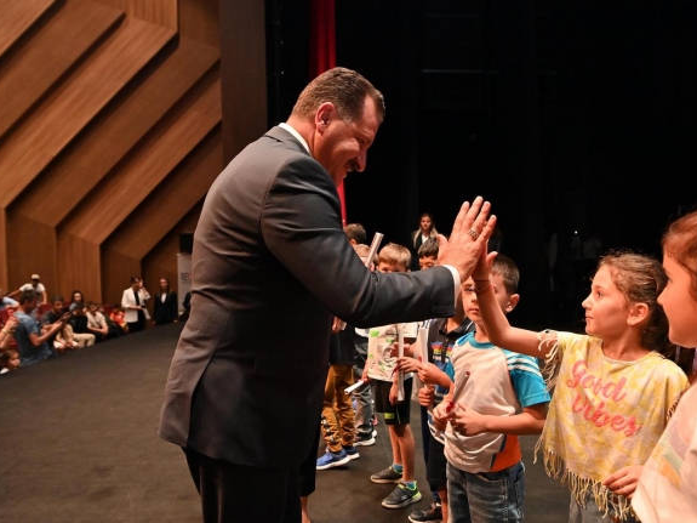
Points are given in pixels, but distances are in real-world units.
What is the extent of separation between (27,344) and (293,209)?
594 centimetres

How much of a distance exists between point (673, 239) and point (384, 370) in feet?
7.31

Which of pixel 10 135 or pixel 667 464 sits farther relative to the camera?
pixel 10 135

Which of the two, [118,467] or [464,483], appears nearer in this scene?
[464,483]

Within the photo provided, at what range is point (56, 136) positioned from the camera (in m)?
11.0

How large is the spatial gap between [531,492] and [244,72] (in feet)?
18.7

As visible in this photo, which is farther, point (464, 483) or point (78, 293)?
point (78, 293)

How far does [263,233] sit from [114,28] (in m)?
11.3

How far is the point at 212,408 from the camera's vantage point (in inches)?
51.7

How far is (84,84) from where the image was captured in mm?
11099

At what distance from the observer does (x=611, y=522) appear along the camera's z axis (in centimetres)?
152

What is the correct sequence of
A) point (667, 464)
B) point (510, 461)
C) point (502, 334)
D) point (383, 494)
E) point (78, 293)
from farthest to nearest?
point (78, 293) > point (383, 494) > point (510, 461) > point (502, 334) > point (667, 464)

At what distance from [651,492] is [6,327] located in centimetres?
587

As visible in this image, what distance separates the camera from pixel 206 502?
138 cm

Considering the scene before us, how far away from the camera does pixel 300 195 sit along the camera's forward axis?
1249 millimetres

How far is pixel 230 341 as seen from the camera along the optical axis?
1.30 meters

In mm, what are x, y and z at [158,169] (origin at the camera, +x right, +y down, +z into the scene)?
(-3217, -1557, 11707)

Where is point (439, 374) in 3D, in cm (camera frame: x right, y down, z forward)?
(24, 30, 186)

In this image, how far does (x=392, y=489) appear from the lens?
10.6 ft

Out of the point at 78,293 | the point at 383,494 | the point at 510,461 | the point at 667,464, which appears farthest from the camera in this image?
the point at 78,293

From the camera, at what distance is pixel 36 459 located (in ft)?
12.3

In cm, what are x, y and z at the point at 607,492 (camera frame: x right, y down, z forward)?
(56, 50, 150)

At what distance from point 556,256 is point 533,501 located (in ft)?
23.4
